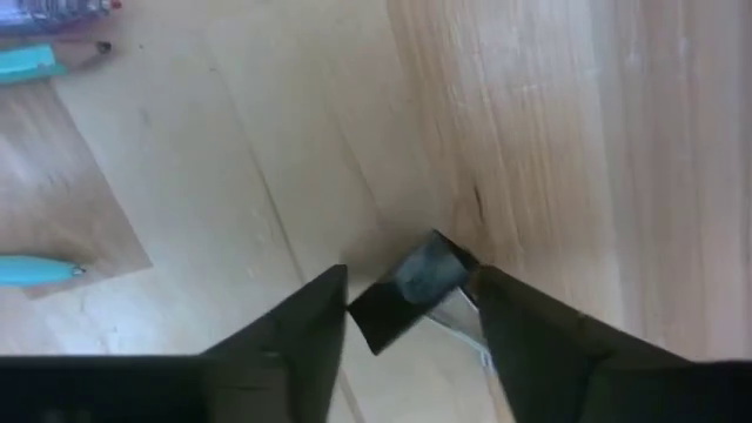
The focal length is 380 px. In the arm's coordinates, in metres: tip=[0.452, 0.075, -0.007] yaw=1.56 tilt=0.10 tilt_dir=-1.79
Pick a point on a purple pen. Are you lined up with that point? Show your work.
Purple pen: at (38, 21)
Going straight down, the gripper lands at: (412, 278)
Error right in the image ≈ -0.095 m
Error up in the image ≈ 0.068 m
Image right, in the arm's axes = (cos(yaw), sin(yaw)) = (cos(1.56), sin(1.56)) = (0.011, 1.000)
Image up, in the arm's axes = (-sin(yaw), cos(yaw)) = (-1.000, 0.011)
Move = error right · image right + error up · image up = -0.095 · (0.011, 1.000) + 0.068 · (-1.000, 0.011) = (-0.069, -0.094) m
Target = tip + move = (0.452, 0.075) + (-0.069, -0.094) = (0.383, -0.019) m
Length of the move = √((-0.069)² + (-0.094)²) = 0.117 m
Lined up (within 0.02 m)? 0.117 ≥ 0.02, so no
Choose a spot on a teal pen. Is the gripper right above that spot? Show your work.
Teal pen: at (51, 59)
Going straight down, the gripper lands at: (412, 278)
Error right in the image ≈ -0.093 m
Error up in the image ≈ 0.059 m
Image right, in the arm's axes = (cos(yaw), sin(yaw)) = (cos(1.56), sin(1.56)) = (0.011, 1.000)
Image up, in the arm's axes = (-sin(yaw), cos(yaw)) = (-1.000, 0.011)
Move = error right · image right + error up · image up = -0.093 · (0.011, 1.000) + 0.059 · (-1.000, 0.011) = (-0.060, -0.092) m
Target = tip + move = (0.452, 0.075) + (-0.060, -0.092) = (0.392, -0.017) m
Length of the move = √((-0.060)² + (-0.092)²) = 0.110 m
Lined up (within 0.02 m)? 0.110 ≥ 0.02, so no
